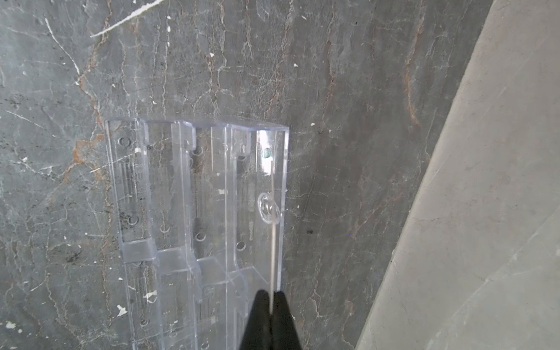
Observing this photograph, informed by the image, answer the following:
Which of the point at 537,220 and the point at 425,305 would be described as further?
the point at 425,305

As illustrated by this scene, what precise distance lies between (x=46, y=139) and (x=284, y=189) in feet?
0.631

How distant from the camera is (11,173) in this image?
150 millimetres

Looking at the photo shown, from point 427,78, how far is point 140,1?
1.053 feet

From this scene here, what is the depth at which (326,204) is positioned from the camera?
28.1 centimetres

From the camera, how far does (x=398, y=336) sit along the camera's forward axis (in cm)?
36.6

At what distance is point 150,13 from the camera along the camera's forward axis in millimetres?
160

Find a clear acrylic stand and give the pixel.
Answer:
[176,230]

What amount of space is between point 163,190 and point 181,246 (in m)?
0.054

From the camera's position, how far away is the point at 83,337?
0.650ft

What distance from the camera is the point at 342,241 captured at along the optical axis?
310 mm

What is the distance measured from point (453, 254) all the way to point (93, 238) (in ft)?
1.374

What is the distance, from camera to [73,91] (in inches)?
6.00

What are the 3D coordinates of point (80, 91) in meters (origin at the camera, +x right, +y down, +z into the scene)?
(-0.137, -0.054, 0.154)

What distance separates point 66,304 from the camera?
18.5cm

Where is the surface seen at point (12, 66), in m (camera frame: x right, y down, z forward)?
(-0.165, -0.063, 0.137)

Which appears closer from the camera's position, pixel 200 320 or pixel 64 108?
pixel 64 108

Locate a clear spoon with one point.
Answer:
[272,212]

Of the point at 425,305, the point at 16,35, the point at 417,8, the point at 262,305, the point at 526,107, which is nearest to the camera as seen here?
the point at 262,305
